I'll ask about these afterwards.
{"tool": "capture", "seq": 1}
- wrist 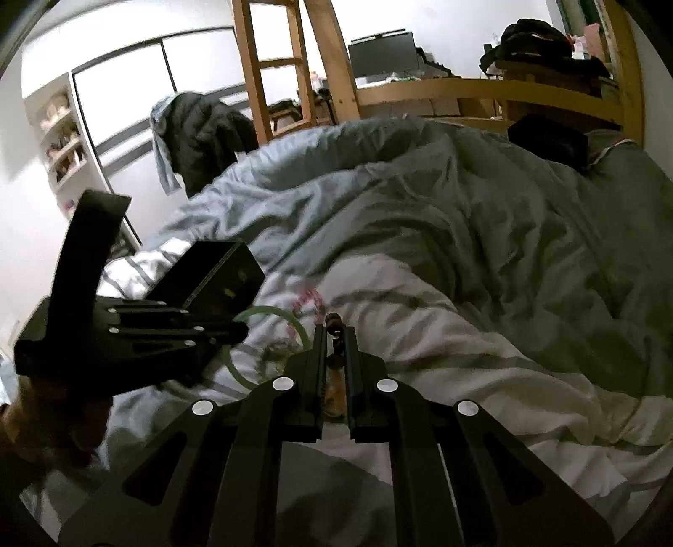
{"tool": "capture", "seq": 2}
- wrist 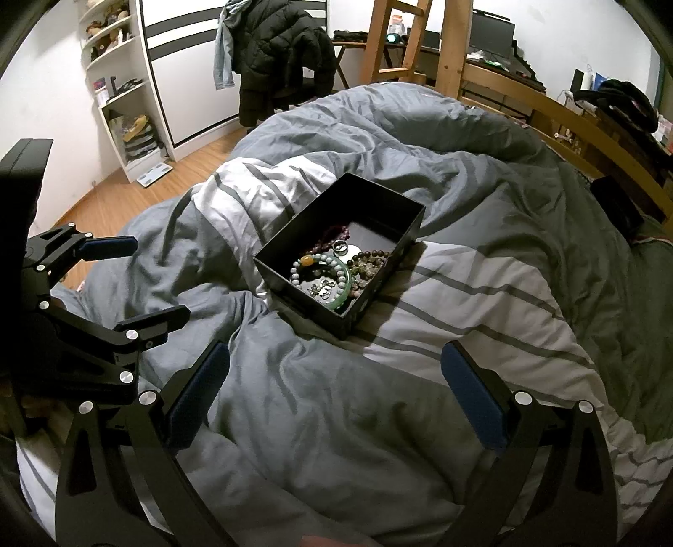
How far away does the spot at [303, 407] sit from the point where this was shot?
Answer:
approximately 0.188 metres
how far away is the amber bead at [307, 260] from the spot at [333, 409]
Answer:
approximately 0.174 metres
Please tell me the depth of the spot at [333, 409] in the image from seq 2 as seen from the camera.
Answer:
approximately 0.187 metres
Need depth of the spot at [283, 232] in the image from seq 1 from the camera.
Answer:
approximately 0.367 metres
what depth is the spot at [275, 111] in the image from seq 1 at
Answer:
approximately 1.710 metres
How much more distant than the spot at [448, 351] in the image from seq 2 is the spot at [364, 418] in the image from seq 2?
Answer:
approximately 0.079 metres
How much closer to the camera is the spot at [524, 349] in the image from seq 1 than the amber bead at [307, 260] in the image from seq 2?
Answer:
0.144 metres
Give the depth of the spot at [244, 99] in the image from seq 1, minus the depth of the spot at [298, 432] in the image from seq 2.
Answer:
2.002 metres
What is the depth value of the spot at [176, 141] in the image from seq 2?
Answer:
approximately 1.512 metres
